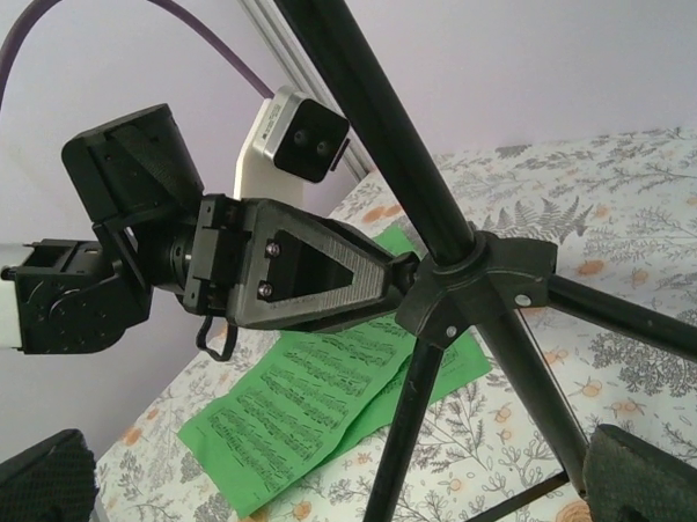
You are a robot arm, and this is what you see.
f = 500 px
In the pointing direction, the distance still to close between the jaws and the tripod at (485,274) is 11 centimeters.
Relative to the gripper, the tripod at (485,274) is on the right.
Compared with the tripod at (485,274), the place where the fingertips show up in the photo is lower.
